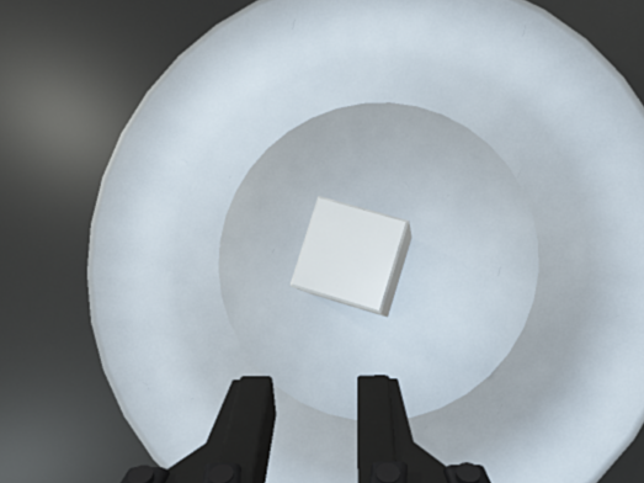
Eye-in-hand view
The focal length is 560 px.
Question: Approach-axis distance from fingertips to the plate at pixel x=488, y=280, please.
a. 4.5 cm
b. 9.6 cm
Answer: b

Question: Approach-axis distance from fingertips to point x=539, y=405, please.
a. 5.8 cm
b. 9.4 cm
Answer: a

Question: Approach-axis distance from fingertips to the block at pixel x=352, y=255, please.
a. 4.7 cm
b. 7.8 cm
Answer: b

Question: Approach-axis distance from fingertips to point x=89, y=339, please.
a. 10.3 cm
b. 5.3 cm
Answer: a

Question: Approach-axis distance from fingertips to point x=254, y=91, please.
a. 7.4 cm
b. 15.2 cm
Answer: b

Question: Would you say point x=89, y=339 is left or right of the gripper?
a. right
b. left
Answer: b

